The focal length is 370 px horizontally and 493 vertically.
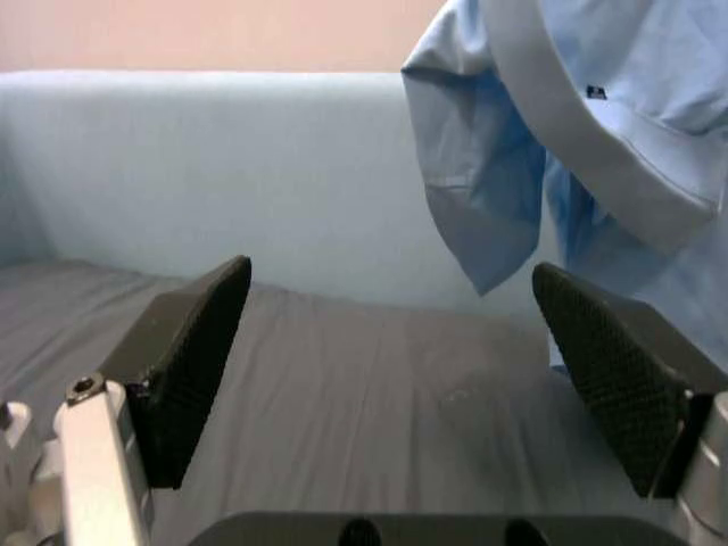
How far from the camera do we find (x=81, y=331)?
2.178 feet

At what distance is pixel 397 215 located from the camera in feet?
2.662

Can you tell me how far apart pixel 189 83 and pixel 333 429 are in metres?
0.698

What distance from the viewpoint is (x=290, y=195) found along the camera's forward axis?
0.852m

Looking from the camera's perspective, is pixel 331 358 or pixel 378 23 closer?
pixel 331 358

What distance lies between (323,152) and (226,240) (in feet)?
1.001

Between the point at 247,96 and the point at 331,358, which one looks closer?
the point at 331,358

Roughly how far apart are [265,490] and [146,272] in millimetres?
771

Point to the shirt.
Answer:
(568, 137)

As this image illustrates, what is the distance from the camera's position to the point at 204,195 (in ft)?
2.960

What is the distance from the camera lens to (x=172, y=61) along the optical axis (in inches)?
38.44

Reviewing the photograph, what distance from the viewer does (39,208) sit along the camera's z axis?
103.3cm

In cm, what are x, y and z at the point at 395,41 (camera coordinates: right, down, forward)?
(8.0, -40.3, 85.3)

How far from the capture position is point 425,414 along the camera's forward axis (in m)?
0.519

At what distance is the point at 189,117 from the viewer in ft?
2.824

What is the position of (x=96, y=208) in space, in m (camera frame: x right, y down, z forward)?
(-0.706, -0.133, 0.988)

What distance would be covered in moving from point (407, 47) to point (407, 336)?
505 millimetres

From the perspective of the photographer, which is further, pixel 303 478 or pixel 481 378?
pixel 481 378
